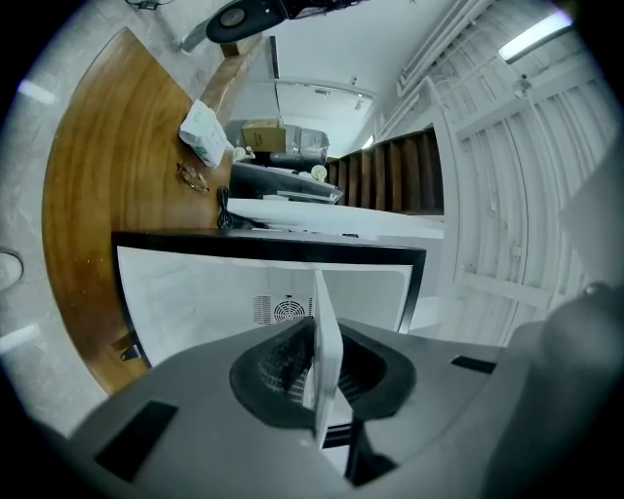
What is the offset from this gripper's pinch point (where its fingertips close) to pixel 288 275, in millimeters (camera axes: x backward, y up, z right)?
(-255, -15, -75)

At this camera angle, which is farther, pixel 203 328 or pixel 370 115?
pixel 370 115

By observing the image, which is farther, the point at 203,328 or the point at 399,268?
the point at 203,328

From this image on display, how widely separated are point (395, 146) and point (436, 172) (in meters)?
0.81

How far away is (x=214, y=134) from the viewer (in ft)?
0.98

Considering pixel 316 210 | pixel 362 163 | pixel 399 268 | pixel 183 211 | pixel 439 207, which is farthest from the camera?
pixel 362 163

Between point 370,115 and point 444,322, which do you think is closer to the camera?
point 444,322

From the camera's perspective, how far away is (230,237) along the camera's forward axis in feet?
0.44

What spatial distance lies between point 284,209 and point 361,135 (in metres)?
3.85

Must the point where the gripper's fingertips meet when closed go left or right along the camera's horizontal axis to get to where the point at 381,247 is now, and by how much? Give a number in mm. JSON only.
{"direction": "right", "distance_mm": 67}

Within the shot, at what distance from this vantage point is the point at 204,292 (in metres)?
0.33

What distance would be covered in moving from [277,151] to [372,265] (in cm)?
196.4

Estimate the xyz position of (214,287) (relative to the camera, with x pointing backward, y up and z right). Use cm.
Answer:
(-34.0, -10.2, -26.3)

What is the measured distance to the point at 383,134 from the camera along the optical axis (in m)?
2.47

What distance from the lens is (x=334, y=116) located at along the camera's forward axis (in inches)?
108.60

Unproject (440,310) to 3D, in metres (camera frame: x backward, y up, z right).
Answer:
(-1.234, -0.669, 1.354)

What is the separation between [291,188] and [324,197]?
33.0cm

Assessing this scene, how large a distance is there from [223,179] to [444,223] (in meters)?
2.05

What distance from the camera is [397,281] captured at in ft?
0.60

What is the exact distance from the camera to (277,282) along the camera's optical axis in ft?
1.20

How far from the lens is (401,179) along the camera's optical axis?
6.470 ft

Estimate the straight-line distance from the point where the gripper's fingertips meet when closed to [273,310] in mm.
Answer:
312

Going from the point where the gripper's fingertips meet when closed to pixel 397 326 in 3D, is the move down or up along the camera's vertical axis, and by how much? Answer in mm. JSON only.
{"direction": "down", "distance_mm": 60}

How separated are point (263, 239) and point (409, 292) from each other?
193 mm

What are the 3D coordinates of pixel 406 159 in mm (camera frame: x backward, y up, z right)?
(-1836, 1365, 1398)

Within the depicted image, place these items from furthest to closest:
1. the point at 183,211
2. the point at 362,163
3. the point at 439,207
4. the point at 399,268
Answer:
the point at 362,163, the point at 439,207, the point at 183,211, the point at 399,268

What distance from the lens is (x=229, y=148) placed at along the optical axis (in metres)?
0.50
